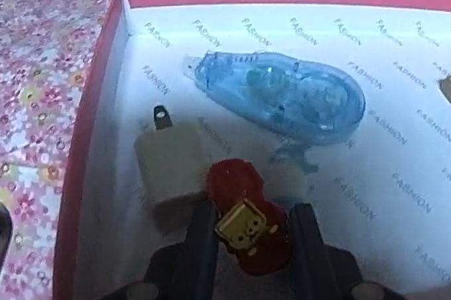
Q1. With the camera turned upside down around its lens axis, which side of the yellow bear at (249,218) would the beige plug adapter at (169,165) be on, left or right?
A1. right

Q2. Was the camera aimed too far right to have the pink box at (93,82) centred?
A2. yes

Q3. To have a horizontal scan of the image reach the blue tape dispenser at (281,95) only after the beige plug adapter at (169,165), should it begin at the right or left edge?
A3. left

